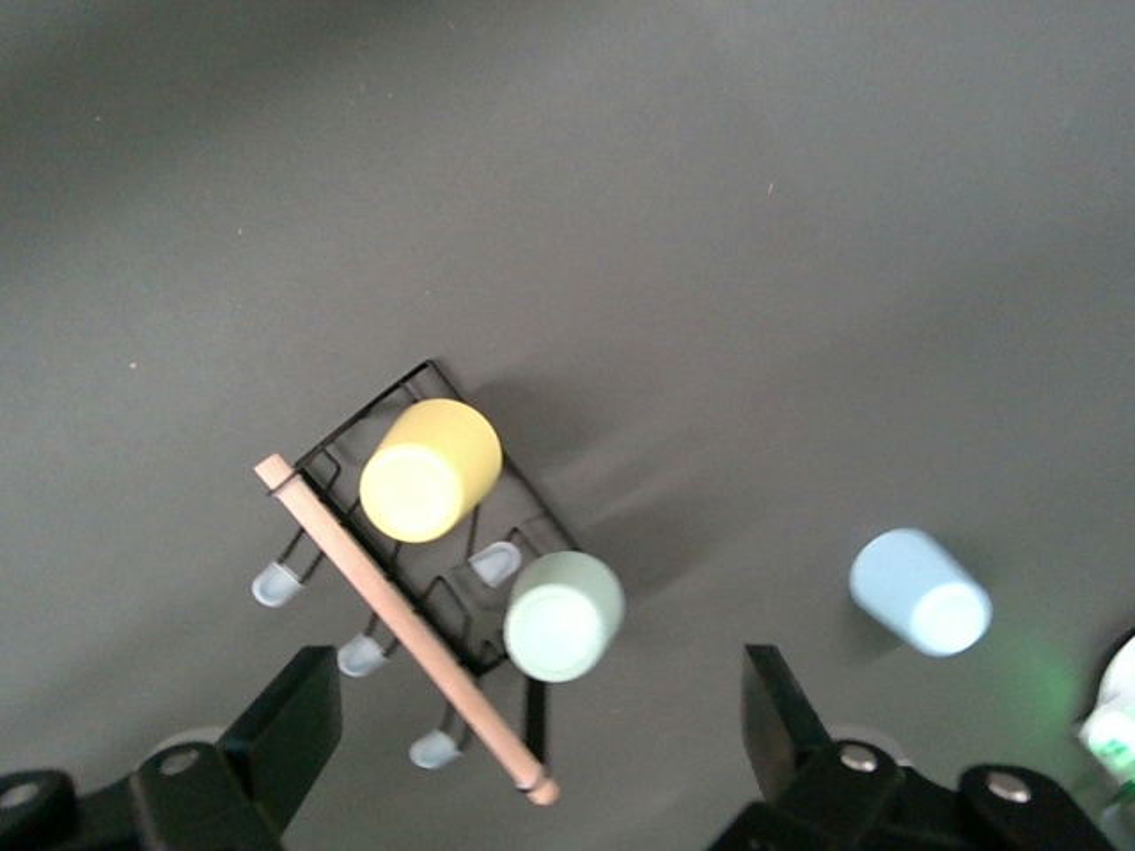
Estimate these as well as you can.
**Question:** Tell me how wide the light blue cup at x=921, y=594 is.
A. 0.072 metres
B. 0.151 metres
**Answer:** A

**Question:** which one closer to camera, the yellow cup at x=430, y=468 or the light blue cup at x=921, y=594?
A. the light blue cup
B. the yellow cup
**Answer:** B

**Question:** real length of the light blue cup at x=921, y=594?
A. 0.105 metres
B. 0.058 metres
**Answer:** A

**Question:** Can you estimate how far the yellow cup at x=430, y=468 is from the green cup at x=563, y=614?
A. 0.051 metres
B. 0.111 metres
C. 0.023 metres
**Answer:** B

